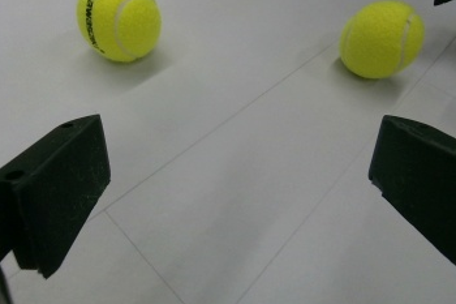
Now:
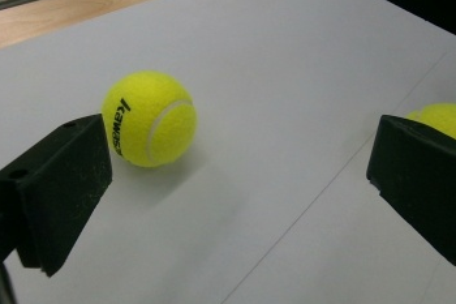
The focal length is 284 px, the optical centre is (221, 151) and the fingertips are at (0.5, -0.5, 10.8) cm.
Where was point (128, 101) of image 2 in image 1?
out of view
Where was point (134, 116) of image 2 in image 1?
[103, 0]
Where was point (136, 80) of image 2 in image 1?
out of view
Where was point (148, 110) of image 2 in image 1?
out of view
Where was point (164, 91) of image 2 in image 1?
out of view
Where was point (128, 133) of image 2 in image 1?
[98, 16]
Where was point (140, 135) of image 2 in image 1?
[108, 17]
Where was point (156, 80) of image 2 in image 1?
out of view
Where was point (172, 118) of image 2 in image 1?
[135, 4]
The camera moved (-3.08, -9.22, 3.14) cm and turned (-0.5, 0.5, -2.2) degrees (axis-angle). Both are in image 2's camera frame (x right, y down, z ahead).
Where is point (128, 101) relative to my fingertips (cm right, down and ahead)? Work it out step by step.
Match in image 1: out of view, so can't triangulate
Depth ≈ 16.9 cm
Right of the camera = (x − centre x) × depth ÷ focal length = (128 − 221) × 16.9 ÷ 284 = -5.5 cm
Down from the camera = (y − centre y) × depth ÷ focal length = (101 − 151) × 16.9 ÷ 284 = -3.0 cm
Offset = (right, down, depth) − fingertips = (-5.5, -3.0, 16.9) − (0.5, -0.5, 10.8) = (-6.0, -2.5, 6.1) cm
Is that point where the fingertips would close? no
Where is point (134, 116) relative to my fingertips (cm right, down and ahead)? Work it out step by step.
Match in image 1: (103, 0)
Lens distortion: small
Corrected for the turn = (103, 0) rotated by (0.5, -0.5, 2.2) degrees = (106, -8)
Shift in y = -8 − 116 = -124 px
Pixels from centre = -8 − 151 = -159 px
Depth = (focal length × move down − pixels from centre × move ahead) ÷ shift = (284 × (-9.22) − (-159) × 3.14) ÷ (-124) = (-2618.48 − (-499.26)) ÷ (-124) = -2119.22 ÷ (-124) = 17.1 cm
Right of the camera = (x − centre x) × depth ÷ focal length = (134 − 221) × 17.1 ÷ 284 = -5.2 cm
Down from the camera = (y − centre y) × depth ÷ focal length = (116 − 151) × 17.1 ÷ 284 = -2.1 cm
Offset = (right, down, depth) − fingertips = (-5.2, -2.1, 17.1) − (0.5, -0.5, 10.8) = (-5.7, -1.6, 6.3) cm
Is that point where the fingertips would close? no
